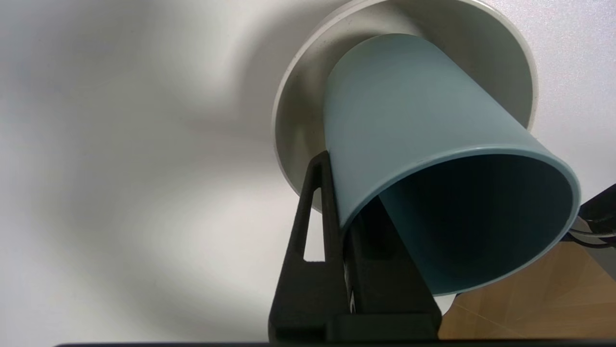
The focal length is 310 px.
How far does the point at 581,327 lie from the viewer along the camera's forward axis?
5.107 ft

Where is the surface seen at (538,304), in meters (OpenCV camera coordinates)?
(1.116, 0.635, 1.469)

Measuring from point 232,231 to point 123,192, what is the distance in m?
0.094

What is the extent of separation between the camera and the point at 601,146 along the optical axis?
202mm

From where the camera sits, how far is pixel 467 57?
0.511ft

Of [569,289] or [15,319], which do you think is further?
[569,289]

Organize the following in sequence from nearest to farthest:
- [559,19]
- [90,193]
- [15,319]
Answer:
[559,19]
[90,193]
[15,319]

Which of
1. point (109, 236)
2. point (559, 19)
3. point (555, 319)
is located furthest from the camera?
point (555, 319)

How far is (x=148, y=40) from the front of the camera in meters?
0.187

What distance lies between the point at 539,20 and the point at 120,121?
0.265 m

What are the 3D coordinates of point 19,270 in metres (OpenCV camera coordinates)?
(-0.293, 0.102, 0.316)

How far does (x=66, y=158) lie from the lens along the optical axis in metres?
0.238

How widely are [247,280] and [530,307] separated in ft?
5.695

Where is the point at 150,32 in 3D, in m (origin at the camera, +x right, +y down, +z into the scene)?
(-0.092, -0.083, 0.185)

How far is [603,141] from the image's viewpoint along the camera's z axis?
7.86 inches

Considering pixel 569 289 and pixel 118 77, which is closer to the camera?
pixel 118 77

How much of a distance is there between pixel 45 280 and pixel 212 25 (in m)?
0.329

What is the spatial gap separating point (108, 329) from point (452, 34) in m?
0.455

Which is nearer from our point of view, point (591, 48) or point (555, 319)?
point (591, 48)

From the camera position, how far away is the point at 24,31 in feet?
0.619

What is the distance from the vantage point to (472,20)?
0.128 meters

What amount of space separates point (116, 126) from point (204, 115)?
0.067m

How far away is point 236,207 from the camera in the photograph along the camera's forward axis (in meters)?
0.253
